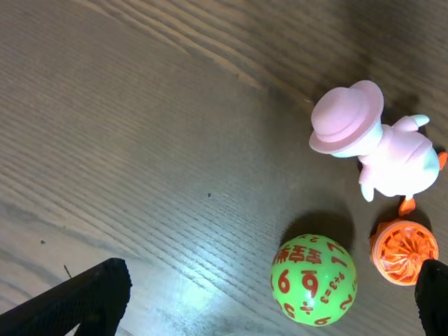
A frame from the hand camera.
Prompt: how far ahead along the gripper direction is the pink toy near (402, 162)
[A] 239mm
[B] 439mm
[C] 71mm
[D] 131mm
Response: D

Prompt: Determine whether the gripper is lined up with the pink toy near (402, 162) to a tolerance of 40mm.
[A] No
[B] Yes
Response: A

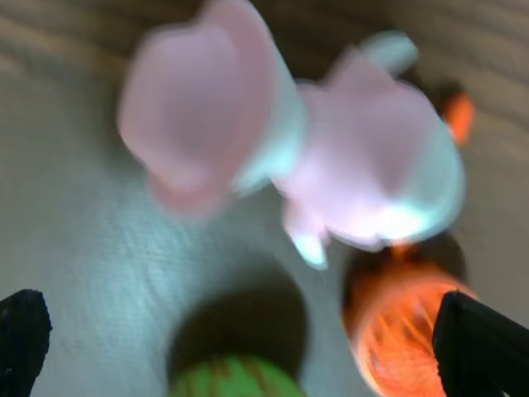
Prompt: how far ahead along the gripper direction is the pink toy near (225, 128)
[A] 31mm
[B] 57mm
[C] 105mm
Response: A

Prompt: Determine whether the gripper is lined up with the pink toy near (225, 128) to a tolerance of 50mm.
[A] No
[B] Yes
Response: B

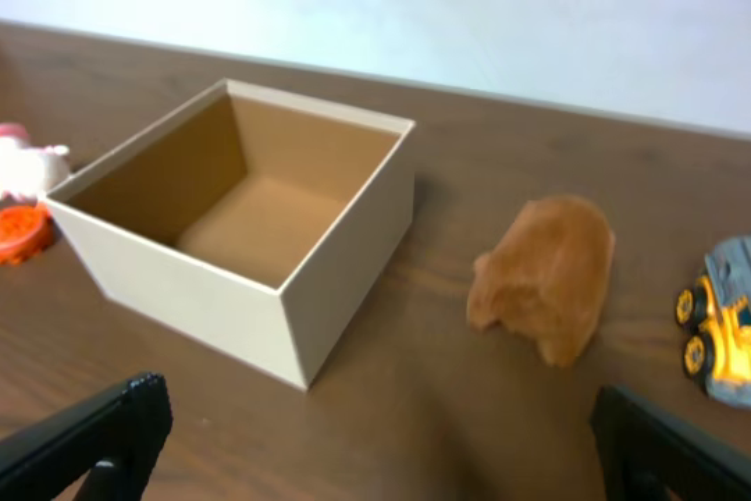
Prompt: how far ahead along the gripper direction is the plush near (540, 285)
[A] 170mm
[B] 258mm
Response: A

